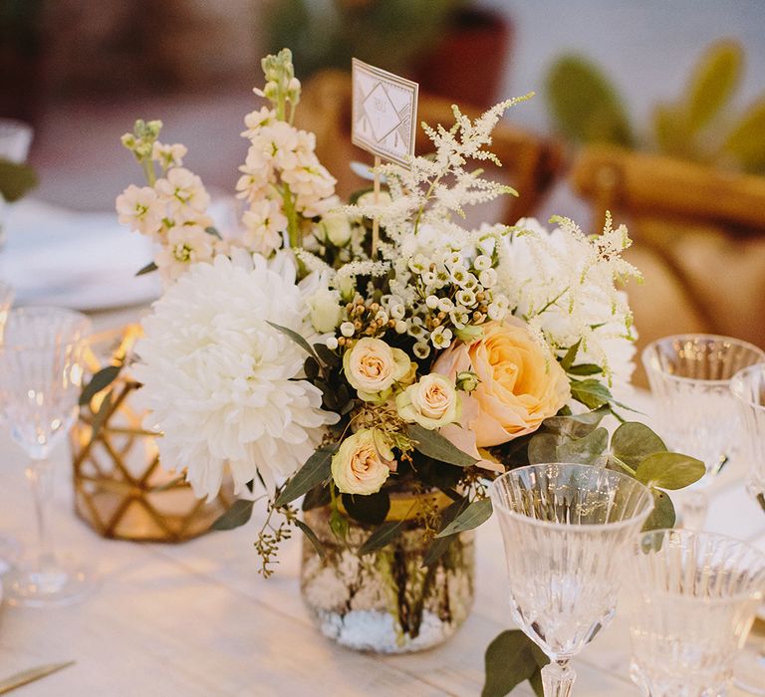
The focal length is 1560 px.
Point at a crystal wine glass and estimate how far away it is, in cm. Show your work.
Pixel: (566, 555)
Opposite edges: (554, 696), (574, 465)
Apparent size = √((574 − 554)² + (696 − 465)²) = 232 px
True size ≈ 12.6 cm
Distance from the camera = focal length × true size / apparent size = 1560 × 12.6 / 232 = 84.7 cm
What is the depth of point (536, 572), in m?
0.831
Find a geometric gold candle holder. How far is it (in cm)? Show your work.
Pixel: (130, 462)
Opposite edges: (91, 343), (162, 540)
Apparent size = √((162 − 91)² + (540 − 343)²) = 209 px
True size ≈ 15.2 cm
Distance from the camera = focal length × true size / apparent size = 1560 × 15.2 / 209 = 113.5 cm
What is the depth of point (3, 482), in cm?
121.0
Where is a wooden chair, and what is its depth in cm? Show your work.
Pixel: (507, 142)
Opposite edges: (298, 111), (555, 174)
Apparent size = √((555 − 298)² + (174 − 111)²) = 265 px
True size ≈ 38.1 cm
Distance from the camera = focal length × true size / apparent size = 1560 × 38.1 / 265 = 224.3 cm
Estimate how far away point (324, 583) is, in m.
0.993
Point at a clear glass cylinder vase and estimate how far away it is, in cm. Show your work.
Pixel: (386, 587)
Opposite edges: (301, 576), (472, 597)
Apparent size = √((472 − 301)² + (597 − 576)²) = 172 px
True size ≈ 11.0 cm
Distance from the camera = focal length × true size / apparent size = 1560 × 11.0 / 172 = 99.8 cm
